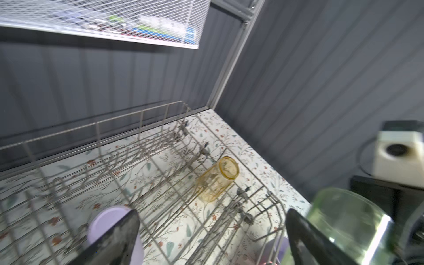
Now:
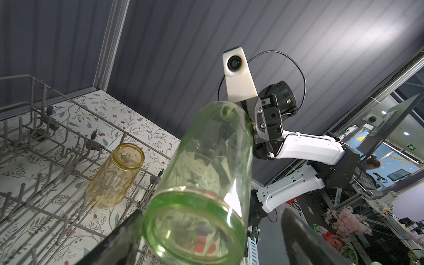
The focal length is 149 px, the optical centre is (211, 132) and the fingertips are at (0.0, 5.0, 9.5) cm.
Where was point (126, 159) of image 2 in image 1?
[224, 169]
